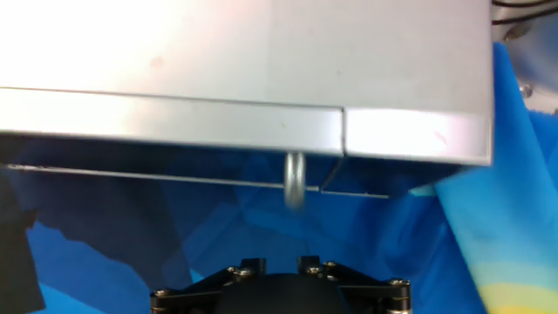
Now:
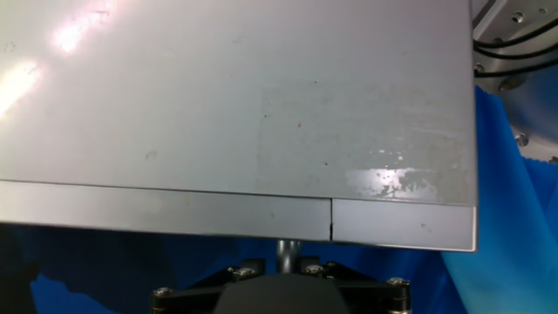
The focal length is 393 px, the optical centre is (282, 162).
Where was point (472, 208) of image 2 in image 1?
[488, 118]
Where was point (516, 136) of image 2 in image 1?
[521, 88]
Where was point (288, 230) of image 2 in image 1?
[298, 140]
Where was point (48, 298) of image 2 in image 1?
[45, 246]
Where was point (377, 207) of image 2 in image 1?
[391, 116]
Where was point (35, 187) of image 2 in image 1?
[34, 96]
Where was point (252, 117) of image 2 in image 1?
[261, 25]
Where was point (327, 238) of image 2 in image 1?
[339, 150]
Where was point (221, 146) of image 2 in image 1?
[228, 55]
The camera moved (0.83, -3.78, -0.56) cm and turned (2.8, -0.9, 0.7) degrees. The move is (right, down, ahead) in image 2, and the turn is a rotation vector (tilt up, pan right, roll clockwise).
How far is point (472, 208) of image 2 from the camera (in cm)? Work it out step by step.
Same point in image 1: (488, 118)
Lens distortion: small
Without the rotation = (488, 118) rotated by (-2.8, 0.9, -0.7) degrees = (495, 135)
Disparity in y = 135 - 208 = -73 px
Pixels from centre = 135 - 162 = -27 px
Depth = (focal length * move down - pixels from centre * move ahead) / disparity = (393 * (-3.78) - (-27) * (-0.56)) / (-73) = (-1485.54 - 15.12) / (-73) = -1500.66 / (-73) = 20.6 cm
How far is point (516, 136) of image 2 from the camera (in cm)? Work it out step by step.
Same point in image 1: (521, 88)
Lens distortion: small
Without the rotation = (521, 88) rotated by (-2.8, 0.9, -0.7) degrees = (527, 104)
Disparity in y = 104 - 136 = -32 px
Pixels from centre = 104 - 162 = -58 px
Depth = (focal length * move down - pixels from centre * move ahead) / disparity = (393 * (-3.78) - (-58) * (-0.56)) / (-32) = (-1485.54 - 32.48) / (-32) = -1518.02 / (-32) = 47.4 cm
